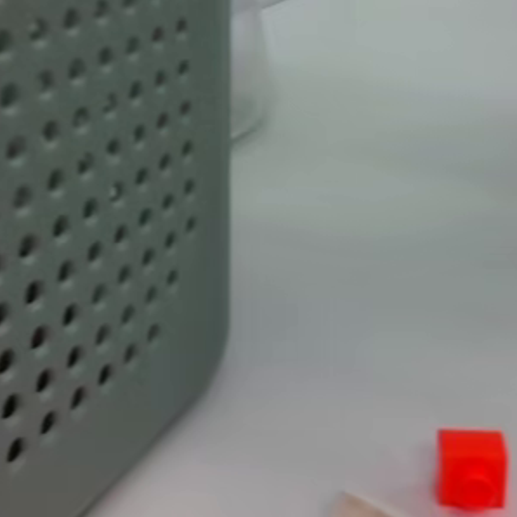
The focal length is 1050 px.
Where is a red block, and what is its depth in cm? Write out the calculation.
Pixel: (472, 455)
Endpoints: (473, 431), (473, 510)
Apparent span = 510 - 431 = 79 px
Real span ≈ 1.8 cm
Distance from the camera = focal length · real span / apparent span = 1050 · 1.8 / 79 = 23.9 cm
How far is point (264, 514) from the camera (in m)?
0.25
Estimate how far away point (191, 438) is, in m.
0.28
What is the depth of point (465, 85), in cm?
57.0
